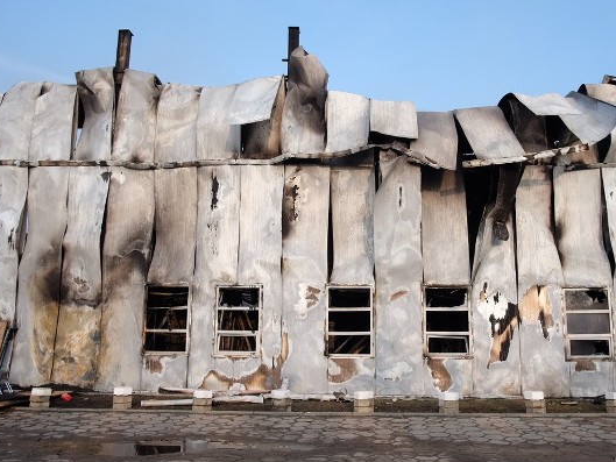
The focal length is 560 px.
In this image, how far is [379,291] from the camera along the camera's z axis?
12.0m

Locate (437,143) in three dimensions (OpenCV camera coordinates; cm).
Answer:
(294, -198, 1247)

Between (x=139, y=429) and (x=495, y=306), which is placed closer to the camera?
(x=139, y=429)

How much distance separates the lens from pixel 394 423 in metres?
9.07

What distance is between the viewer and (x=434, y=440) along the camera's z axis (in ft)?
25.1

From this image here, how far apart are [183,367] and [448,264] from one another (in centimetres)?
622

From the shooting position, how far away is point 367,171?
500 inches

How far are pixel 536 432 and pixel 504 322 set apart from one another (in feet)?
12.6

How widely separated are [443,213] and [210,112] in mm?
6004

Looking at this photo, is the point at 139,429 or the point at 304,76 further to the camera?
the point at 304,76

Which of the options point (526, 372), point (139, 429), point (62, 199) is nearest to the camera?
point (139, 429)

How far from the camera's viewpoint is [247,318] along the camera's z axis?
41.9ft

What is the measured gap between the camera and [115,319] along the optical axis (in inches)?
505

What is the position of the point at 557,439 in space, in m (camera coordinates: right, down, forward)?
(3.55, 2.98, 7.56)

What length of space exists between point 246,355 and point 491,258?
578 cm

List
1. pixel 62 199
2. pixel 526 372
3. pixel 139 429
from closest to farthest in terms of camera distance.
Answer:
pixel 139 429
pixel 526 372
pixel 62 199

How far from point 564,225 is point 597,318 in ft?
7.20

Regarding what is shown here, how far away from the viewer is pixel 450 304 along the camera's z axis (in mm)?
12195

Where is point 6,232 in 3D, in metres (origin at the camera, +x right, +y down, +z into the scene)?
(-6.95, 0.04, 13.82)

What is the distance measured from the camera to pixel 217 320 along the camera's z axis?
12.5m

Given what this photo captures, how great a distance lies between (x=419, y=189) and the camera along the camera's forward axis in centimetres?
1240

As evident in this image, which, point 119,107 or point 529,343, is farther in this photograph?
point 119,107

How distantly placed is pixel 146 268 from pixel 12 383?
3.79 m
